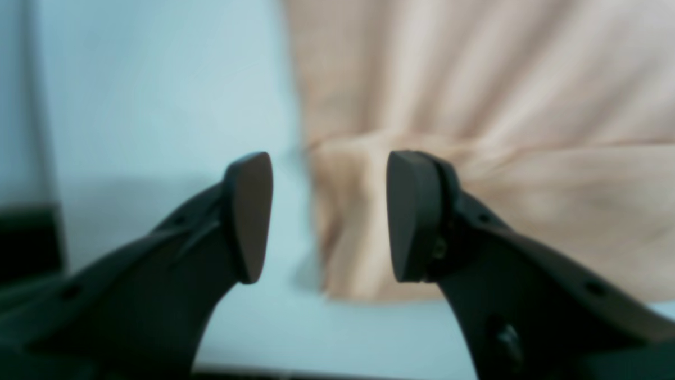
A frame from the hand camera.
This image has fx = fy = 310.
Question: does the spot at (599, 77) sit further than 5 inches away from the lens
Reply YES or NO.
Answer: YES

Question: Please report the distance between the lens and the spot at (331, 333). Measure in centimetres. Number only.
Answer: 23.0

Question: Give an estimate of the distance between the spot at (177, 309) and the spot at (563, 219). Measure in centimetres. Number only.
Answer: 20.8

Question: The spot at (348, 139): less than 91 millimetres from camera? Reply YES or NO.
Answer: NO

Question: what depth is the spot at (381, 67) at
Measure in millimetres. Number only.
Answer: 209

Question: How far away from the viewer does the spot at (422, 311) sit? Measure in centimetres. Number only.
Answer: 21.0

